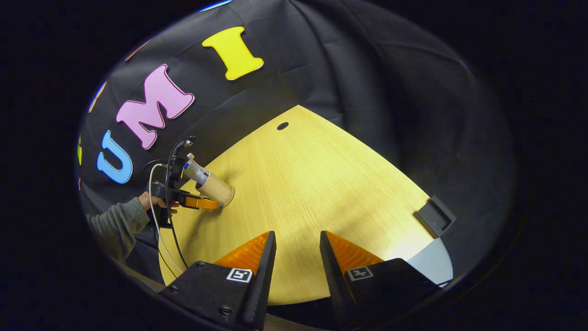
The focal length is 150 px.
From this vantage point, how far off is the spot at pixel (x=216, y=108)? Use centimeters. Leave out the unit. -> 50
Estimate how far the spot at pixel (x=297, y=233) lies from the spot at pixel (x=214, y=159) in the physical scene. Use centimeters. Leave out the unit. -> 64
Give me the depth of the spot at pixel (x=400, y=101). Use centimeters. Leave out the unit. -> 37
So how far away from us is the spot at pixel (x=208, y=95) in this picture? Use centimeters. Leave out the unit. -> 45
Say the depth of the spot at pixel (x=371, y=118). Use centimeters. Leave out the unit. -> 52
